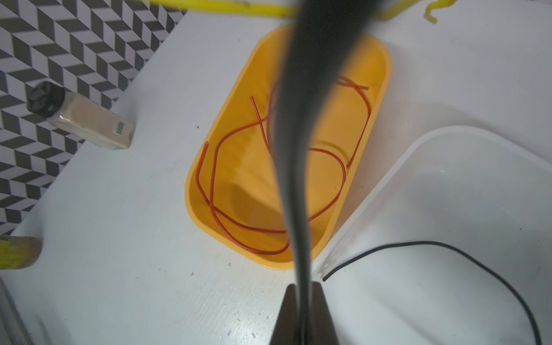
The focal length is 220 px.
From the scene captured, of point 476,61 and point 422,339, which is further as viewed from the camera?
point 476,61

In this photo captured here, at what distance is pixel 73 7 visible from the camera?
383 millimetres

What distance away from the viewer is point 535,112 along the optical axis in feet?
0.682

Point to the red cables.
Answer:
[211,186]

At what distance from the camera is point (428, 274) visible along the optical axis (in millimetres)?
198

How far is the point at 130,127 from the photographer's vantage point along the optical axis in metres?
0.413

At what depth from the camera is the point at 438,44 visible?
0.904ft

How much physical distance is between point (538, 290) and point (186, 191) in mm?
334

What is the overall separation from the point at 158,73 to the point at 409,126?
1.531 feet

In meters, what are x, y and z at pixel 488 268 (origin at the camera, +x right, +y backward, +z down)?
(0.192, -0.182, 0.081)

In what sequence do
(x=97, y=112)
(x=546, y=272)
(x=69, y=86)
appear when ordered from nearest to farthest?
1. (x=546, y=272)
2. (x=97, y=112)
3. (x=69, y=86)

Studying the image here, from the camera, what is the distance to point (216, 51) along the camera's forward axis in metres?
0.426

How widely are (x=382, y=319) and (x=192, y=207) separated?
0.702 feet

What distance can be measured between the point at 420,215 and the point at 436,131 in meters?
0.080

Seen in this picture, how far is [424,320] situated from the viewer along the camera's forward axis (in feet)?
0.619

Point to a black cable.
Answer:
(296, 178)

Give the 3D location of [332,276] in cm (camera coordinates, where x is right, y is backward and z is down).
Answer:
(6.1, -22.6, 10.2)

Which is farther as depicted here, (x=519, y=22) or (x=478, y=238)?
(x=519, y=22)

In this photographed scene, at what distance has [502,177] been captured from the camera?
0.588 ft
